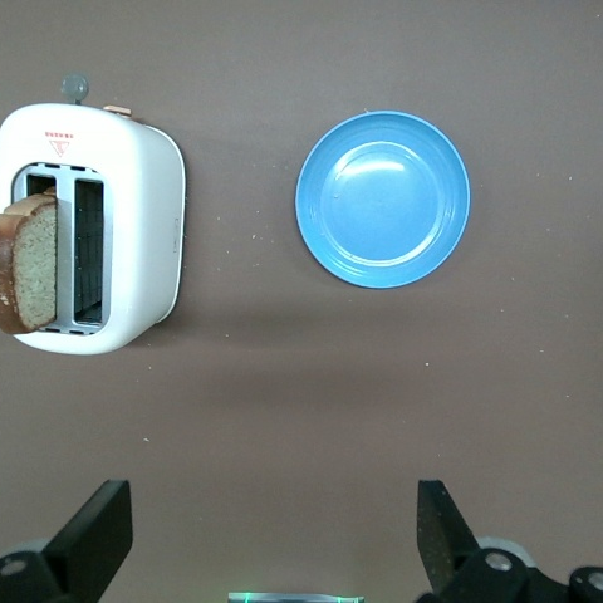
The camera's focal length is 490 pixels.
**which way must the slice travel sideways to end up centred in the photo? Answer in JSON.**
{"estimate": "right"}

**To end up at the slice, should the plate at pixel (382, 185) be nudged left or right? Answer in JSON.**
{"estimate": "left"}

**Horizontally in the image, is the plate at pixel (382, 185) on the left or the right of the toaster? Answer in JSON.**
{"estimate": "right"}

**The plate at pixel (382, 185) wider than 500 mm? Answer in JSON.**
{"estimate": false}

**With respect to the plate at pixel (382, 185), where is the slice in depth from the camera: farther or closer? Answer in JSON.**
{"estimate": "closer"}

